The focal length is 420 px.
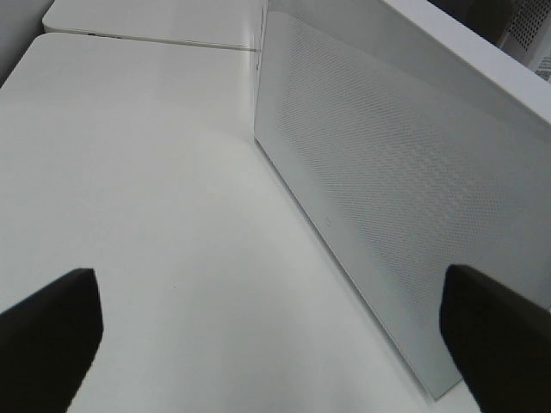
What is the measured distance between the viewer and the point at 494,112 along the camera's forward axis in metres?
0.223

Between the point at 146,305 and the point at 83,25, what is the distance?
523mm

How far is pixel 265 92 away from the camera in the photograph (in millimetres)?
470

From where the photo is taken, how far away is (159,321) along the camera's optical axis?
0.363m

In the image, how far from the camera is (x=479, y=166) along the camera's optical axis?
24.1 centimetres

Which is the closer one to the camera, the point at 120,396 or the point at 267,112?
the point at 120,396

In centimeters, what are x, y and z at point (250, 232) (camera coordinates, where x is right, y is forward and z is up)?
(-2.4, 43.6, -4.6)

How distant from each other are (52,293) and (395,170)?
253 millimetres

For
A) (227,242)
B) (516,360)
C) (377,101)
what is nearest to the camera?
(516,360)

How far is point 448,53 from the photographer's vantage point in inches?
9.42

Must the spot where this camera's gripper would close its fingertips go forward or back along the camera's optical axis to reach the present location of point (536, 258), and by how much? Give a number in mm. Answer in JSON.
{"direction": "forward", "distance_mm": 103}

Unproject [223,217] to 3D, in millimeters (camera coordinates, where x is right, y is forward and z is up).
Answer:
(-53, 447, -31)

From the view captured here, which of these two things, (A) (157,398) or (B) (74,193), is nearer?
(A) (157,398)

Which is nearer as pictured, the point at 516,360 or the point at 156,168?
the point at 516,360

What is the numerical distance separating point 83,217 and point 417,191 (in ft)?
1.060

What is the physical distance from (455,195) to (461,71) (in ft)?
0.245

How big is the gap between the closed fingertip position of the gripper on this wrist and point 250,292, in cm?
27.8

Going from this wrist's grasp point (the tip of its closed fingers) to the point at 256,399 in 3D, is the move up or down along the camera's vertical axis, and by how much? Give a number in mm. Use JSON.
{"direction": "down", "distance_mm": 130}

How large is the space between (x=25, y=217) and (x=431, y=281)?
37.9cm

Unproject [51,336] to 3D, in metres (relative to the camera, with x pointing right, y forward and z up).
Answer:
(-0.049, 0.095, -0.033)

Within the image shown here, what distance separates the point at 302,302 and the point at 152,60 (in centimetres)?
44.0

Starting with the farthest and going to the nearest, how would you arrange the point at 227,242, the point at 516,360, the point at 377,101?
the point at 227,242 > the point at 377,101 > the point at 516,360

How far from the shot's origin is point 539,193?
213 mm

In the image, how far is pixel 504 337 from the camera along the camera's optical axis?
9.4 cm

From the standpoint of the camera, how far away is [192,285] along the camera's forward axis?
38.9 cm

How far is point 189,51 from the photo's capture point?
669 mm

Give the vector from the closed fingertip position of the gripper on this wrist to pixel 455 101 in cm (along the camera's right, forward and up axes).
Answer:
(10.3, 12.3, 8.1)
